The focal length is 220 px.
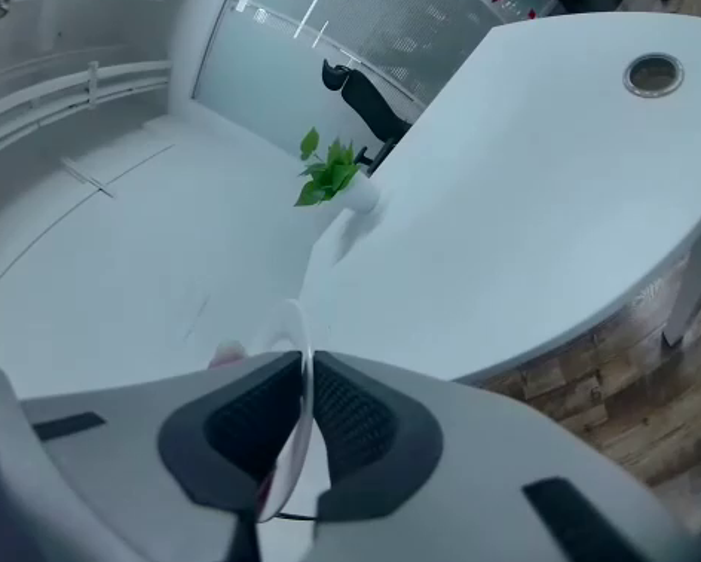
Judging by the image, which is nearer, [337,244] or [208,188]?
[337,244]

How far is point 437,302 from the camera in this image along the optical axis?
0.842ft

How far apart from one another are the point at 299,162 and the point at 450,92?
2.00m

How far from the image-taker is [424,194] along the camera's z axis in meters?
0.37

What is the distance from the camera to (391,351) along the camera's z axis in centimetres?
28.2

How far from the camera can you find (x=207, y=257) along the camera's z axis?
1212mm

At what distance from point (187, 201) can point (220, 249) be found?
486 mm

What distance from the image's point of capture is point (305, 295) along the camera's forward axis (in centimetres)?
68.5

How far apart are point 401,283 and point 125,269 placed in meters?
1.40

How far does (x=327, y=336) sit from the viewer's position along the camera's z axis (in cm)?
43.8

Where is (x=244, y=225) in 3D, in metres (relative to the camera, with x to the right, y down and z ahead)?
(-0.776, -0.398, 1.488)

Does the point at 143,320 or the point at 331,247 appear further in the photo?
the point at 143,320

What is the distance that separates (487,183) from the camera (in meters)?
0.25

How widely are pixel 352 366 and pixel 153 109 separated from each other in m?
3.16

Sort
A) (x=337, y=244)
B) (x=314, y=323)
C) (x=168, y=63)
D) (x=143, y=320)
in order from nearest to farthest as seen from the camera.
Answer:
(x=314, y=323), (x=337, y=244), (x=143, y=320), (x=168, y=63)

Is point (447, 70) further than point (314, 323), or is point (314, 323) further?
point (447, 70)

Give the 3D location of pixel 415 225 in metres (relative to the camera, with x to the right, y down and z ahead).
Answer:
(0.107, -0.088, 0.357)

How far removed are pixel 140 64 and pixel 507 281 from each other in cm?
269.5

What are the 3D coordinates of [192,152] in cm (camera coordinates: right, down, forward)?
(-141.9, -114.3, 150.5)

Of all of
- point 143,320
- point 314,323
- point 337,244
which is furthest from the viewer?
point 143,320

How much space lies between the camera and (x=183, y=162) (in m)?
1.40

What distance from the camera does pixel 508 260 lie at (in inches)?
7.78

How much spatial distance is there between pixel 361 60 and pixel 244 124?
50.92 inches
